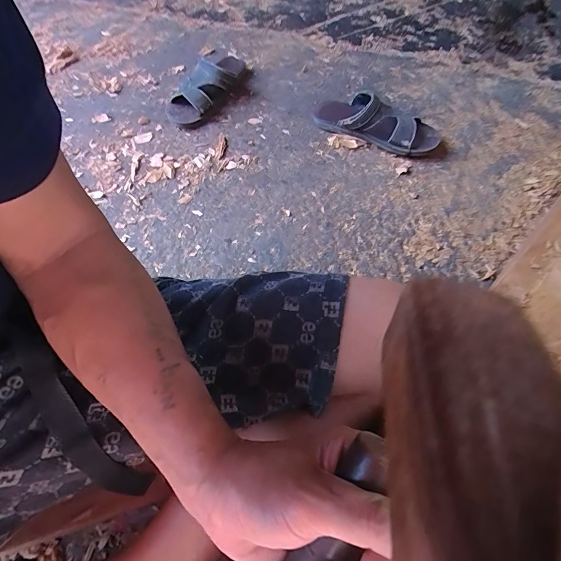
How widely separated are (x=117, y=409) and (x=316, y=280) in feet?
0.64

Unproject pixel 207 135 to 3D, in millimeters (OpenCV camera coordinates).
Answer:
(-148, -296, 729)

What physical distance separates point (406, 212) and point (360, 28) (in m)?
0.57

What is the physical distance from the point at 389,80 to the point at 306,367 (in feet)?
2.36

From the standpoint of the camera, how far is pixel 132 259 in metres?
0.30

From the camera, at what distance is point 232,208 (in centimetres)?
63.5

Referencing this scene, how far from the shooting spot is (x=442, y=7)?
2.782 ft

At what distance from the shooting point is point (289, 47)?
82.9 centimetres

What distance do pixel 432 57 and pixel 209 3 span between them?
610 millimetres

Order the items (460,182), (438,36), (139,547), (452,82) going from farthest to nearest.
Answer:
(438,36) → (452,82) → (460,182) → (139,547)

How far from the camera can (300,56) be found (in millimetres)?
819

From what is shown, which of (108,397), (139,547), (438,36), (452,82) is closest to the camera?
(108,397)

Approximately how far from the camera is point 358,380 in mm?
304

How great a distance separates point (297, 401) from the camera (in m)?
0.30

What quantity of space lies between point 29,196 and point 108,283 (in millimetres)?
73

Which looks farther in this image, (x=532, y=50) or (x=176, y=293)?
(x=532, y=50)

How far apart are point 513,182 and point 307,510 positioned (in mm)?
633

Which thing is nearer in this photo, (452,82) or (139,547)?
(139,547)

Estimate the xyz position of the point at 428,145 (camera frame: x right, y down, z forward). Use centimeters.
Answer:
(26.0, -23.8, 63.0)

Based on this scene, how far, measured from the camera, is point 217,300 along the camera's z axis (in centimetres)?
33.5

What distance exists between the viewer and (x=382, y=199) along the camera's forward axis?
62.1cm

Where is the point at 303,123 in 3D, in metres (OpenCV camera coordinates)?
(0.048, -0.322, 0.730)

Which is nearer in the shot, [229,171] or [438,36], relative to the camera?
[229,171]
